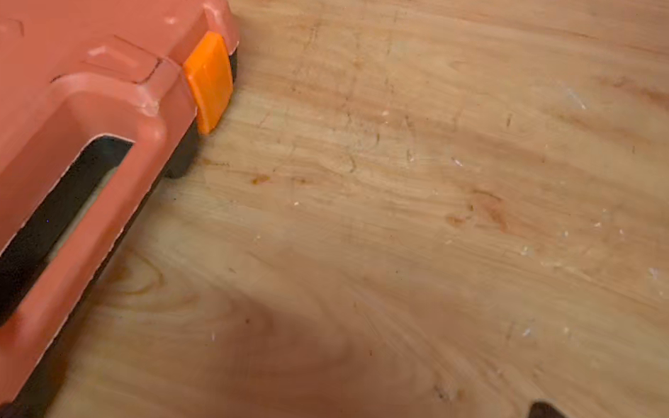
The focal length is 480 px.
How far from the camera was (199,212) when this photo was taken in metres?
0.227

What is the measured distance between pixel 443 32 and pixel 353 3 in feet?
0.213

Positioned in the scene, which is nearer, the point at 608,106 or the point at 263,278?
the point at 263,278

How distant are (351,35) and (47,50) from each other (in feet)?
0.602

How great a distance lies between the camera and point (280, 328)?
7.94 inches

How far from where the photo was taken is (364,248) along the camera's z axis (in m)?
0.225

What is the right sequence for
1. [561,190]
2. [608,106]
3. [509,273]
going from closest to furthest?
[509,273] → [561,190] → [608,106]

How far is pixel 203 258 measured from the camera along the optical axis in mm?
215

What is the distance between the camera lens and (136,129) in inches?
7.69

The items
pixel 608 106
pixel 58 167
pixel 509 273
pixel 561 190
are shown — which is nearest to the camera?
pixel 58 167

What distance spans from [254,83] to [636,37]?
24.6cm

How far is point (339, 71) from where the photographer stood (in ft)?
0.952

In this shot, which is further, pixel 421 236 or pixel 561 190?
pixel 561 190

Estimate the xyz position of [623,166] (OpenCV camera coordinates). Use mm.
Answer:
(146, -22, 262)

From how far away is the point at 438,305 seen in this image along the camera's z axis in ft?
0.698

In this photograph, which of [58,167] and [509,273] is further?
[509,273]

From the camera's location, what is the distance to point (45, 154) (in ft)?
0.599

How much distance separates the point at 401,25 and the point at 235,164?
15.1 centimetres

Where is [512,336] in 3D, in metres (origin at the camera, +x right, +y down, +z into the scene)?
(0.070, 0.047, 0.208)

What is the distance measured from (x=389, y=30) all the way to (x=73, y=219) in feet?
0.726

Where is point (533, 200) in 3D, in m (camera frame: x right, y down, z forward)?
(0.095, -0.005, 0.246)

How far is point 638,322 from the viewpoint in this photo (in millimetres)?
216

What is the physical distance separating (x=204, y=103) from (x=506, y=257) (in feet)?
0.512
